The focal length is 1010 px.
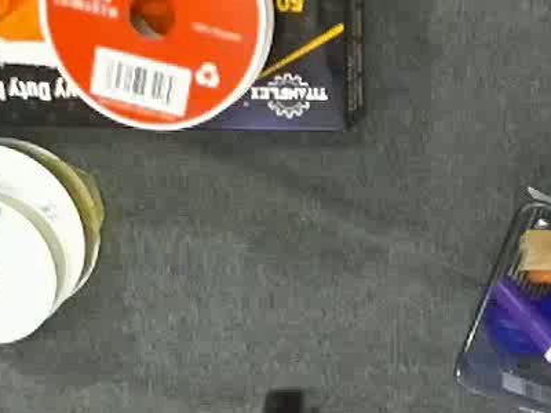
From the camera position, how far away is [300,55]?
49.7 cm

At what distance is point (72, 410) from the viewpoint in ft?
2.059

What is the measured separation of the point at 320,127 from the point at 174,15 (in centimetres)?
8.5

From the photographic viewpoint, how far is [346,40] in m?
0.500

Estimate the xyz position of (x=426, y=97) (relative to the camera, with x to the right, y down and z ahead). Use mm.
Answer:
(81, -59, 546)

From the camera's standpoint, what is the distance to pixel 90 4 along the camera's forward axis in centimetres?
50.2

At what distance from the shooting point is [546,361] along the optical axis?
549 mm

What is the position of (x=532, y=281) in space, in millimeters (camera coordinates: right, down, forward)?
(135, 39, 518)

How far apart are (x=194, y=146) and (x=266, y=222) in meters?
0.057

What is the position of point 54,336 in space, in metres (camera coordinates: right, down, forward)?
(-0.130, 0.078, 0.619)

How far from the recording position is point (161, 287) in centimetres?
59.9

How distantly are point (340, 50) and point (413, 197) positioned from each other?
0.103 metres

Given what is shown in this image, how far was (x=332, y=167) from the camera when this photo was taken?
56.4 centimetres

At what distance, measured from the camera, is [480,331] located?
563 mm

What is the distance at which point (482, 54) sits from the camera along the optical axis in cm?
53.6
